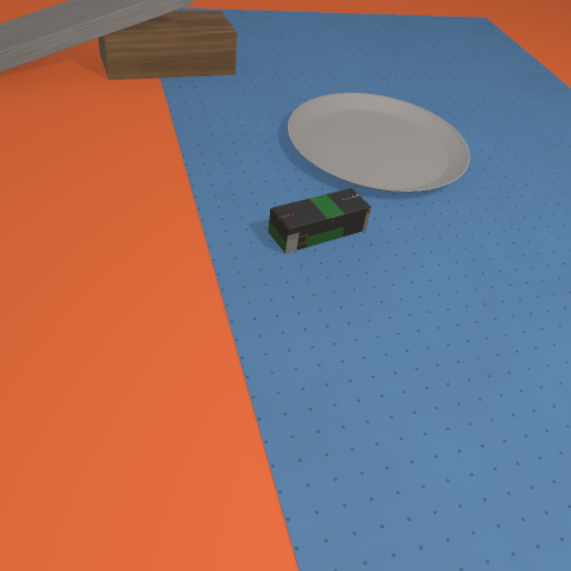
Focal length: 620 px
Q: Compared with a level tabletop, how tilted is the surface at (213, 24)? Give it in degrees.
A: 0
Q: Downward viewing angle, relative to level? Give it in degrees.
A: 43
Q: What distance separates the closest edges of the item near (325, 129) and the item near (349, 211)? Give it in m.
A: 0.021
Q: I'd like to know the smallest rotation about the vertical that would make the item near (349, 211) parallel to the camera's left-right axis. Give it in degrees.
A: 29
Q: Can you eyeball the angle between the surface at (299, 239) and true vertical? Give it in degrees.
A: 0
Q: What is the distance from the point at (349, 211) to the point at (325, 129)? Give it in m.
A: 0.135
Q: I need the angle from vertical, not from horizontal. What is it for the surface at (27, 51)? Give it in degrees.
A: 0
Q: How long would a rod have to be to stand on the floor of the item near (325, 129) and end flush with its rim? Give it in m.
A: 0.008
